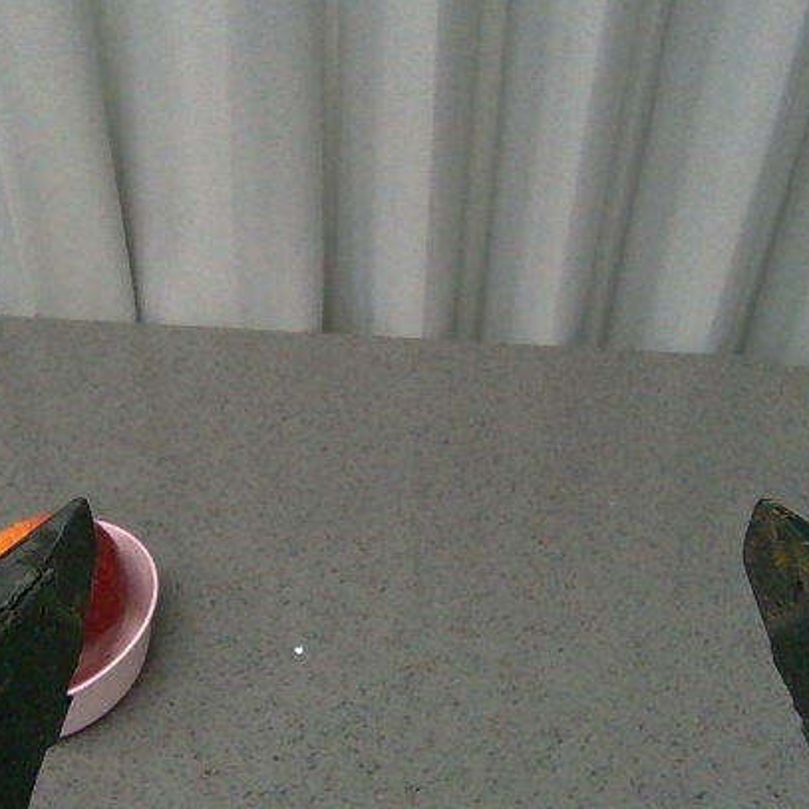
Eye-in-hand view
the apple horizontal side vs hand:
Left.
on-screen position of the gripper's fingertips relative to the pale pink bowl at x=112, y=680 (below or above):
Above.
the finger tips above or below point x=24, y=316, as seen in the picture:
Below.
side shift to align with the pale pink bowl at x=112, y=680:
11.7 cm to the left.
